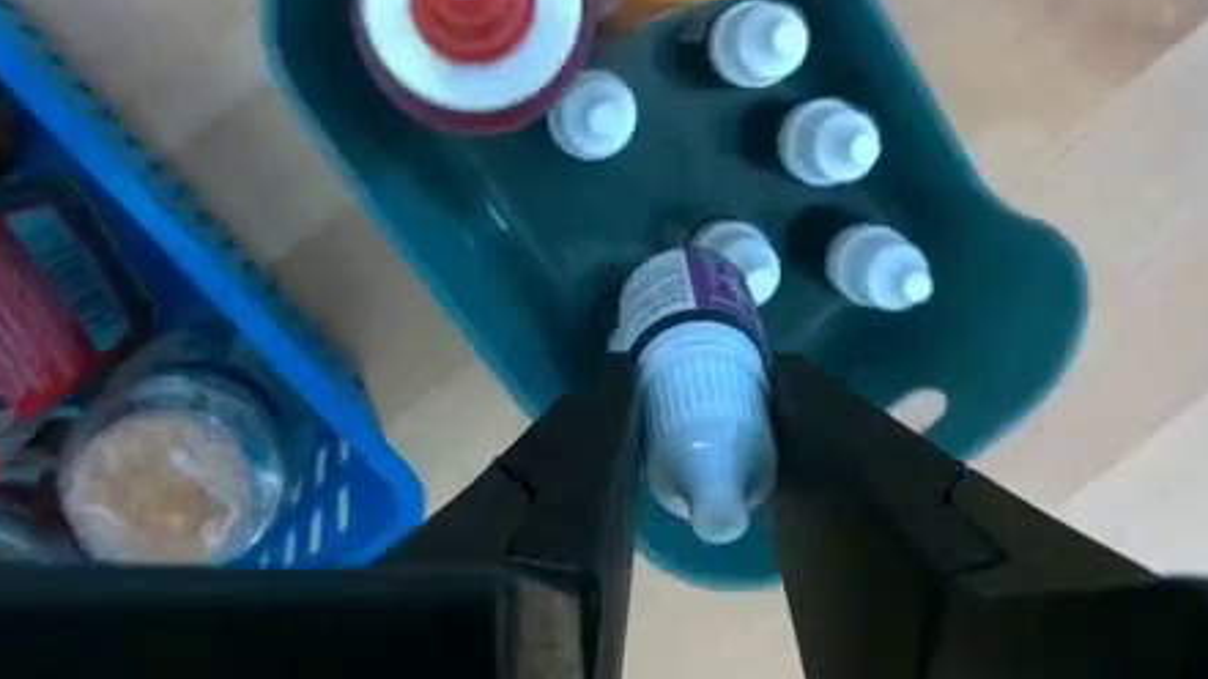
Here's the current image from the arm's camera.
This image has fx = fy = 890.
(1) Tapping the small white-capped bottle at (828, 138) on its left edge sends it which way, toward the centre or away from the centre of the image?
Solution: Away from the centre
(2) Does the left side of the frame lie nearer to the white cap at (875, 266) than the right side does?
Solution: No
